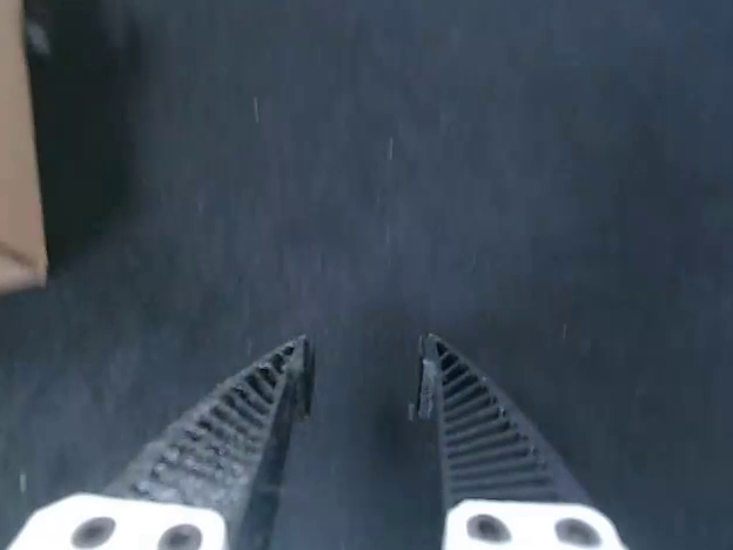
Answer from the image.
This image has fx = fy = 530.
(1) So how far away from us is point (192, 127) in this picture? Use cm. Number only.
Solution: 17.2
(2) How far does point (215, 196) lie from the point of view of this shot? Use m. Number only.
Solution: 0.168
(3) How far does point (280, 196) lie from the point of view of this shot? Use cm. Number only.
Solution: 16.8
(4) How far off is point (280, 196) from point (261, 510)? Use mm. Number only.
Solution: 99
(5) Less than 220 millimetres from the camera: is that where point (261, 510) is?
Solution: Yes
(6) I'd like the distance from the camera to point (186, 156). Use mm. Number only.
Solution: 171
